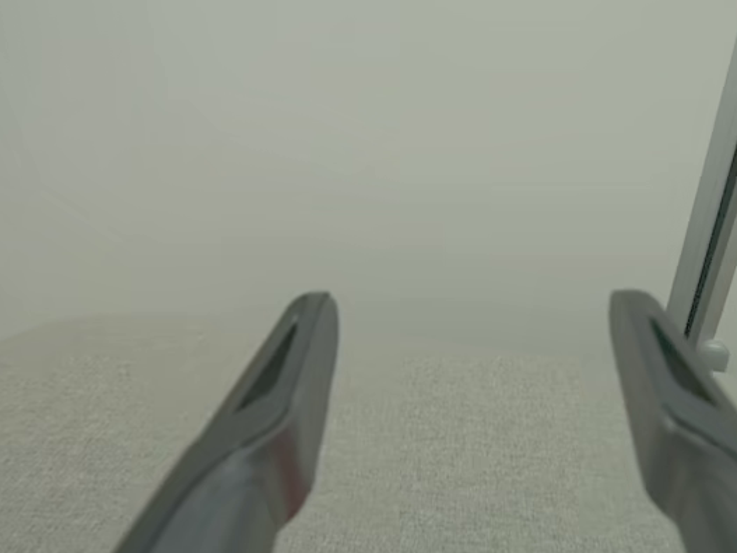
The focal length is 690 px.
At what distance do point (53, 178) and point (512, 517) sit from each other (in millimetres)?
720

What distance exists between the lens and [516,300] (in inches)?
31.51

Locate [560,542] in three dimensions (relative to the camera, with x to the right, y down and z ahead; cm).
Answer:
(8.7, 12.1, 30.1)

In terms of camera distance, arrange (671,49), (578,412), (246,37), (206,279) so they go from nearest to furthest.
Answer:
1. (578,412)
2. (671,49)
3. (246,37)
4. (206,279)

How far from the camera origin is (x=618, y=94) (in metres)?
0.689

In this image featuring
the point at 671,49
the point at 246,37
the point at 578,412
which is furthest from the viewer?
the point at 246,37

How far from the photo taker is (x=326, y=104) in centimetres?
75.5

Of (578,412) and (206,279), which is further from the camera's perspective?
(206,279)

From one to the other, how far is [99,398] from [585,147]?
53.3 cm

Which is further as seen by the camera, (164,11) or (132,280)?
(132,280)

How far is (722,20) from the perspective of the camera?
639 mm

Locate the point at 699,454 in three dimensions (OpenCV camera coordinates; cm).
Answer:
(3.6, 2.0, 7.0)

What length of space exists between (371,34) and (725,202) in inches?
17.21

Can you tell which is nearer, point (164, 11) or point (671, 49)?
point (671, 49)

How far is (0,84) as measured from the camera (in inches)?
32.17

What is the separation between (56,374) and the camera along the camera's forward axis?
449 millimetres

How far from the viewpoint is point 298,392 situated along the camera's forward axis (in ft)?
0.278

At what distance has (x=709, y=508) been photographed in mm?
67

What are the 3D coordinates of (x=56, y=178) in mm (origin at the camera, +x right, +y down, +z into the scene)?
(-354, -114, 851)

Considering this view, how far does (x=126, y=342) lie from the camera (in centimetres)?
48.9

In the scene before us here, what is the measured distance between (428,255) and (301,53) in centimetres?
26.1

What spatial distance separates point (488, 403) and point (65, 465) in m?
0.225

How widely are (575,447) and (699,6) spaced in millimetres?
509
